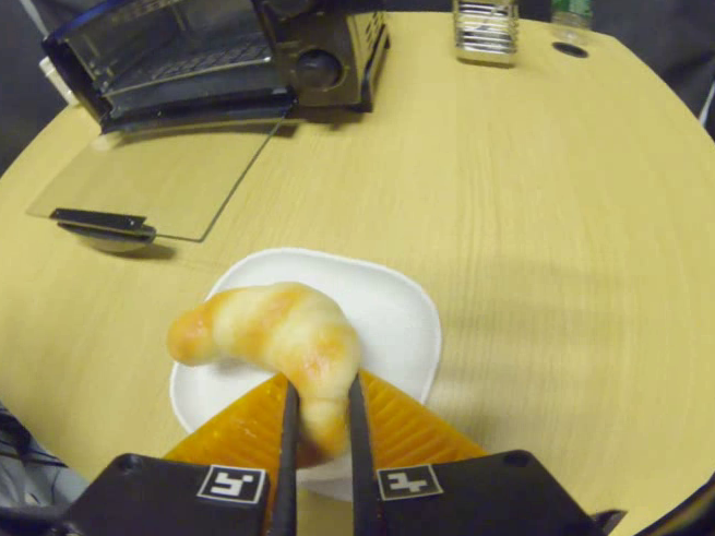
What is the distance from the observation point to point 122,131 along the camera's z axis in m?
0.314

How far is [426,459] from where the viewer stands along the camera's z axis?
8.3 centimetres

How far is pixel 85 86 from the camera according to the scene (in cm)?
26.4

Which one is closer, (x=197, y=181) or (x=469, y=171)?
(x=469, y=171)

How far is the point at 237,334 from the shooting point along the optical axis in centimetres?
14.0

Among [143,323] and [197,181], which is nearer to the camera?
[143,323]

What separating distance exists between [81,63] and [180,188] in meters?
0.246

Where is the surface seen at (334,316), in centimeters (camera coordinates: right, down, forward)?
(-0.9, 2.3, 14.6)

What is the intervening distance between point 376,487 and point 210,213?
0.240m

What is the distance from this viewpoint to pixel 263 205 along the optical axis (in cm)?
24.4

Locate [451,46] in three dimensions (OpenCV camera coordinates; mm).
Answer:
(127, -304, 342)

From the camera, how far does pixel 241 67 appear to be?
0.842 feet

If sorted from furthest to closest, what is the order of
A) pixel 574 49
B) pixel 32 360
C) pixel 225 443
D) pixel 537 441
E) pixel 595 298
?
pixel 574 49 > pixel 32 360 > pixel 595 298 > pixel 537 441 > pixel 225 443

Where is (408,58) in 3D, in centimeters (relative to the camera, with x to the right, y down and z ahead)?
(6.7, -26.9, 33.4)

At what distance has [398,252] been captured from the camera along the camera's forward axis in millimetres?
207

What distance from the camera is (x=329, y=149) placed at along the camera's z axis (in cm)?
26.5

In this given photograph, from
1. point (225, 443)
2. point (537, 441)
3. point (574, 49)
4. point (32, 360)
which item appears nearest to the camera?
point (225, 443)

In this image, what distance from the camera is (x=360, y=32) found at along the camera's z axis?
229 millimetres

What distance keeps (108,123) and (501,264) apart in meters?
0.444

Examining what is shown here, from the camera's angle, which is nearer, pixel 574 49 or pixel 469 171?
pixel 469 171

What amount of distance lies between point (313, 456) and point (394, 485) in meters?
0.062

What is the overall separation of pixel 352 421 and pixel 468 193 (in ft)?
0.581

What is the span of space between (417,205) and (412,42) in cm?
31.2
